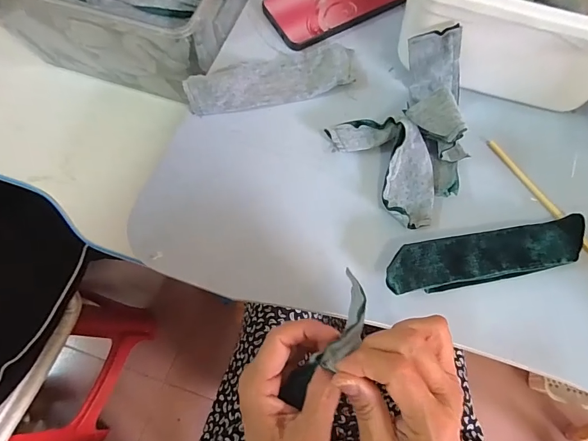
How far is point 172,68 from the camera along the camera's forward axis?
17.54 inches

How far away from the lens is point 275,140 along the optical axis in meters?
0.400

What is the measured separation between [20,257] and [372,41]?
0.603 metres

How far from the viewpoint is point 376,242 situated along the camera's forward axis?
0.364m

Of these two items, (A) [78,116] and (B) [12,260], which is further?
(B) [12,260]

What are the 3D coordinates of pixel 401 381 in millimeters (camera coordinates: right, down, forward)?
(64, 96, 218)

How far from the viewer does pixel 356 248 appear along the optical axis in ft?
1.191

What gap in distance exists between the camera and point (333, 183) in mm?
388

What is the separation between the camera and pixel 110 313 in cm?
91.7

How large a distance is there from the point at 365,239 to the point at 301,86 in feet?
0.599

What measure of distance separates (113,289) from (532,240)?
99.4 cm

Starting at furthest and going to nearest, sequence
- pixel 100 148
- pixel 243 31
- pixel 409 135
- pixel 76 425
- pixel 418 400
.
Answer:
pixel 76 425 → pixel 100 148 → pixel 243 31 → pixel 409 135 → pixel 418 400

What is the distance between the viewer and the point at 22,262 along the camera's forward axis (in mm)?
629

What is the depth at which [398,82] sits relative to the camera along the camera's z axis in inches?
16.84

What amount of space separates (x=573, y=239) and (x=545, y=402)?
0.761 metres

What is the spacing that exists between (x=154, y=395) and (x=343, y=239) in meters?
0.823

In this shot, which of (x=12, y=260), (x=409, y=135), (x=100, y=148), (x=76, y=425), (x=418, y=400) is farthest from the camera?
(x=76, y=425)

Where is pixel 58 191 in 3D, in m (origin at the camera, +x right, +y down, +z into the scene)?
(-0.268, -0.031, 0.469)

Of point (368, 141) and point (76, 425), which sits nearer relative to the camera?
point (368, 141)

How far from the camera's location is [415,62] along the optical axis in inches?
15.55

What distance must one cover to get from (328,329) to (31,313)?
1.857ft

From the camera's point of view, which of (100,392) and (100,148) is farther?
(100,392)

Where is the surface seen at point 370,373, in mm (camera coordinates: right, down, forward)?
(47, 94, 227)
